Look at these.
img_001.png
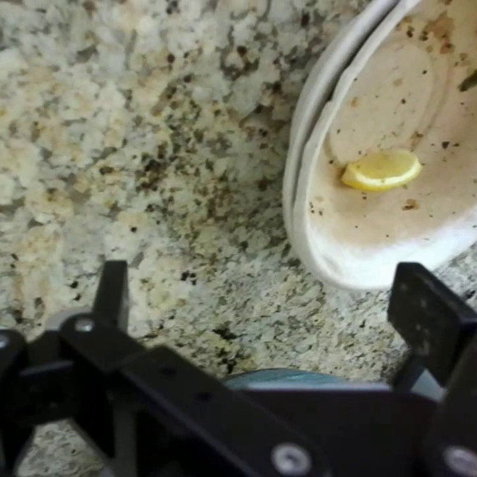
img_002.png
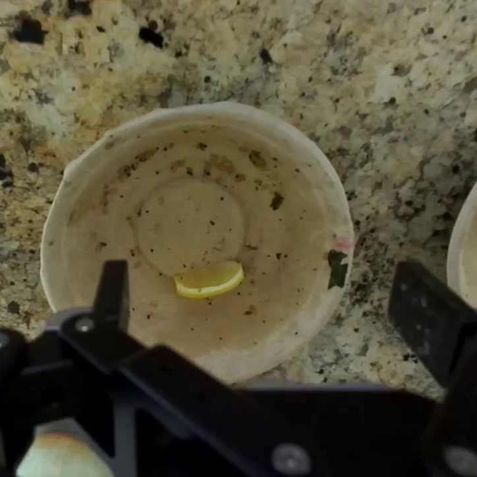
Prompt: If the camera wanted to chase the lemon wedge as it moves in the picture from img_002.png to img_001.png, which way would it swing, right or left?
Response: Right

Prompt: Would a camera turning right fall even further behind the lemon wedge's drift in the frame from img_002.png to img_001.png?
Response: No

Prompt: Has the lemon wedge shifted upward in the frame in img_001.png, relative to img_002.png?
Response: Yes

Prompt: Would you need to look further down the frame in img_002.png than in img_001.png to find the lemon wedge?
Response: Yes

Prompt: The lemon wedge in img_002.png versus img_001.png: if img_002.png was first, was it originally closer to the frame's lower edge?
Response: Yes

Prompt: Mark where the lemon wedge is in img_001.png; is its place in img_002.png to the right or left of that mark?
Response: Left

